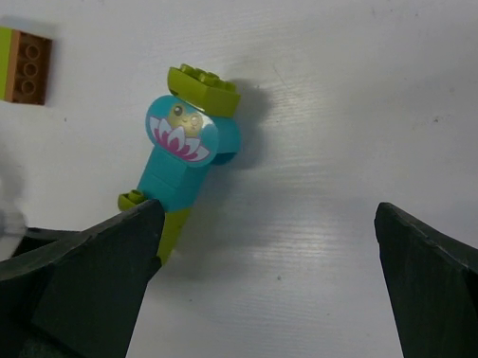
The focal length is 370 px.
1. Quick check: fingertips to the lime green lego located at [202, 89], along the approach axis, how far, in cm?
10.3 centimetres.
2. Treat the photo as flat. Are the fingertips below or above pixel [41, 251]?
Above.
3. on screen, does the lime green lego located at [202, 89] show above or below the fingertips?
Above.
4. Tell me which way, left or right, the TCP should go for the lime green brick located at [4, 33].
Left.
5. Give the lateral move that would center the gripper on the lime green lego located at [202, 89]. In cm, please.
Left: 4.4 centimetres.
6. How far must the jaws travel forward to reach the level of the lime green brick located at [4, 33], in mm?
207 millimetres.
